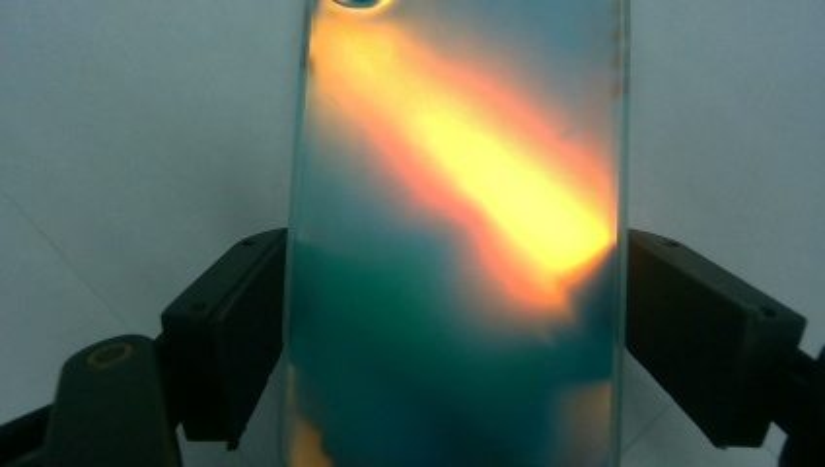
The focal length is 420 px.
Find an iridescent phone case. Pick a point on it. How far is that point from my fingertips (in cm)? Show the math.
Where the fingertips would meet: at (445, 257), depth ≈ 11.2 cm
Iridescent phone case: at (456, 224), depth ≈ 8.5 cm
Forward = object depth - fingertip depth = 8.5 - 11.2 = -2.7 cm
Right of the fingertips ≈ 0.0 cm
Down from the fingertips ≈ -0.8 cm
Total distance = √(forward² + right² + down²) = √((-2.7)² + 0.0² + (-0.8)²) = 2.8 cm
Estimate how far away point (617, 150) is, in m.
0.087
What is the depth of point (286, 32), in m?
0.108
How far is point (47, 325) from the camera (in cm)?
10.5
